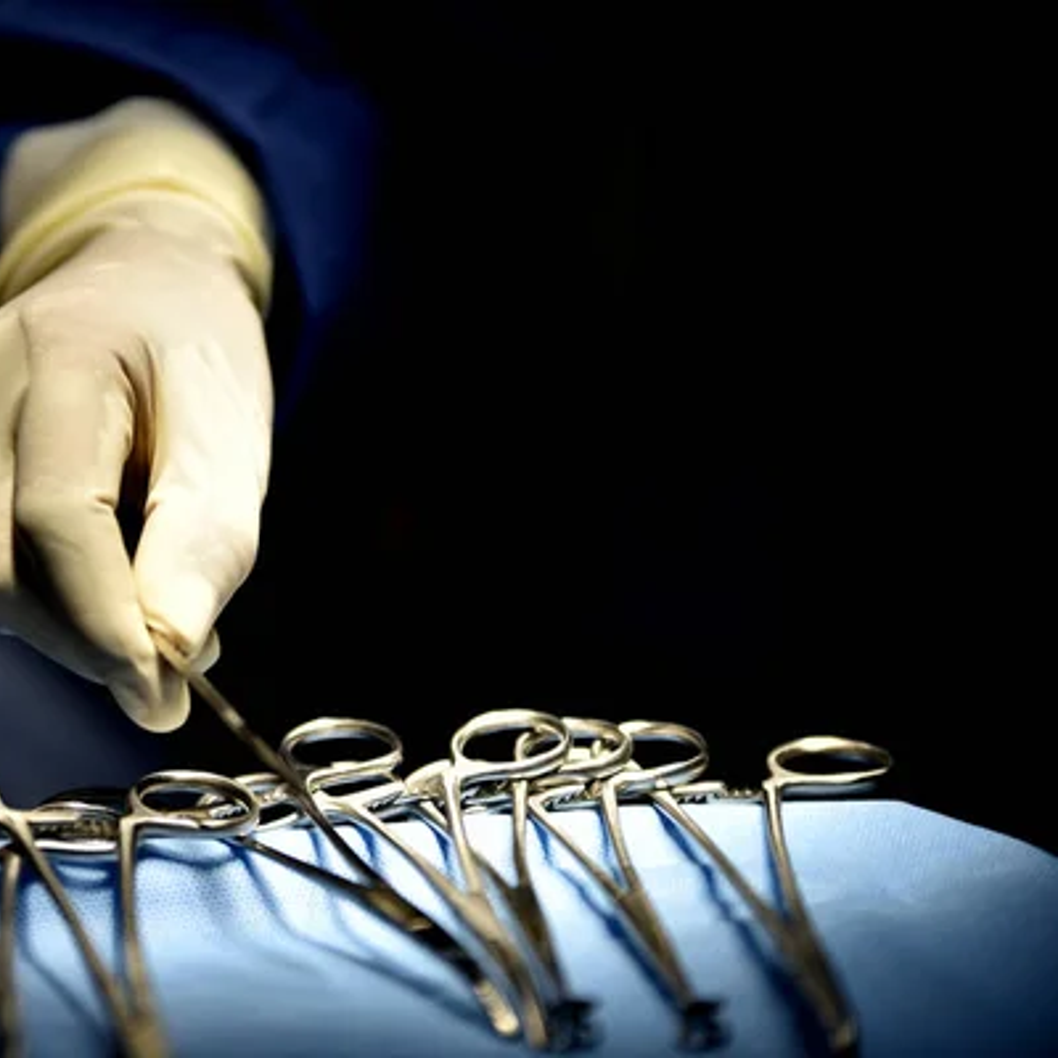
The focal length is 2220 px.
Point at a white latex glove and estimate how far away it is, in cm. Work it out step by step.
Position in the image: (99, 408)
Edge pixels: (62, 662), (146, 101)
Size in pixels = sqrt((146 - 62)^2 + (662 - 101)^2) = 567 px
True size ≈ 17.5 cm
Distance = focal length * true size / size in pixels = 2220 * 17.5 / 567 = 68.5 cm
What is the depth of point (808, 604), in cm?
91.4
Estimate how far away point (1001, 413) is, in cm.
89.7
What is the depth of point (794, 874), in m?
0.56
